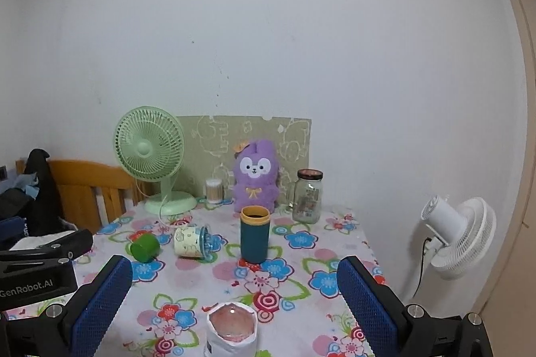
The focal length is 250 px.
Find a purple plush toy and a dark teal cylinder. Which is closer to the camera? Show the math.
Purple plush toy: at (256, 162), depth ≈ 73.3 cm
Dark teal cylinder: at (254, 217), depth ≈ 50.6 cm
Depths: 50.6 < 73.3
Answer: dark teal cylinder
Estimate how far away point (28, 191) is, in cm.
88.9
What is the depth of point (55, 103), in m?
0.897
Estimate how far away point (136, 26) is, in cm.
73.6
